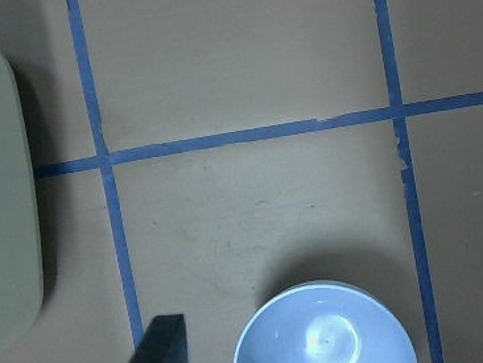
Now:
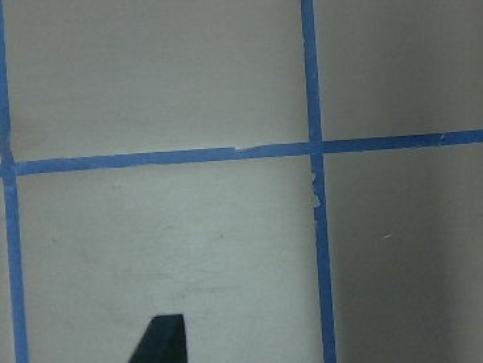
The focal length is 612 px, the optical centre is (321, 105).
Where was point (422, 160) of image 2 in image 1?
out of view
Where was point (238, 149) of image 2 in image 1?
[320, 120]
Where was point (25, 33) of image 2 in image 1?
[103, 27]
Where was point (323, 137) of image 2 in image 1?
[404, 101]
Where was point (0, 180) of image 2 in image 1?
[98, 170]
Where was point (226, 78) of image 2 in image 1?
[301, 51]
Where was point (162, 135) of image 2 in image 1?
[245, 113]
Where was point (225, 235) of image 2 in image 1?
[315, 205]
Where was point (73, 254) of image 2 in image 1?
[173, 234]
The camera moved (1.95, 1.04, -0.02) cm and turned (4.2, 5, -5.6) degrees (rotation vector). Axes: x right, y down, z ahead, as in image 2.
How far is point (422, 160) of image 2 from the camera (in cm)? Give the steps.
In image 1: out of view, so can't triangulate
Depth by eye ≈ 48.6 cm
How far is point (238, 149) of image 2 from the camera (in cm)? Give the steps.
In image 1: (320, 120)
Lens distortion: small
With the camera's turn undone = (320, 120) rotated by (-4.2, -5, 5.6) degrees = (263, 162)
Disparity in x = 263 - 238 = 25 px
Pixels from centre = 263 - 321 = -58 px
Depth = (focal length · move right - pixels from centre · move ahead) / disparity = (612 · 1.95 - (-58) · (-0.02)) / 25 = (1193.4 - 1.16) / 25 = 1192.24 / 25 = 47.7 cm
